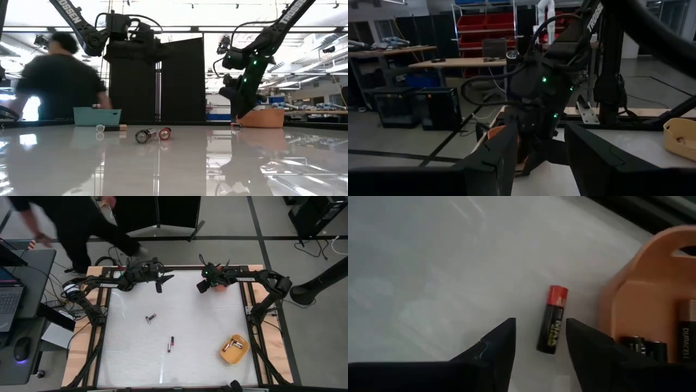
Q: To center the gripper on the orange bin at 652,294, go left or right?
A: right
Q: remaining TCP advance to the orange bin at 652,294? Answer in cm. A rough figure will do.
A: about 4 cm
